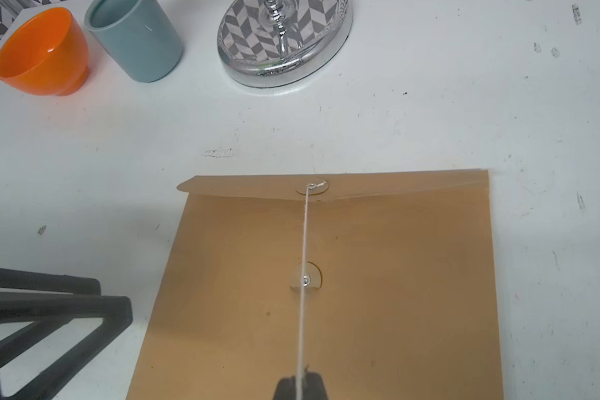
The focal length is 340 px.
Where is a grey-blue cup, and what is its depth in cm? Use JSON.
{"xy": [127, 21], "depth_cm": 33.7}
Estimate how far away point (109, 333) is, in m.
0.179
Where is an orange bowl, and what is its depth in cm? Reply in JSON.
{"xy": [32, 74], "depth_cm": 38.1}
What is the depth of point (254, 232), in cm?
26.9
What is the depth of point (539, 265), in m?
0.204
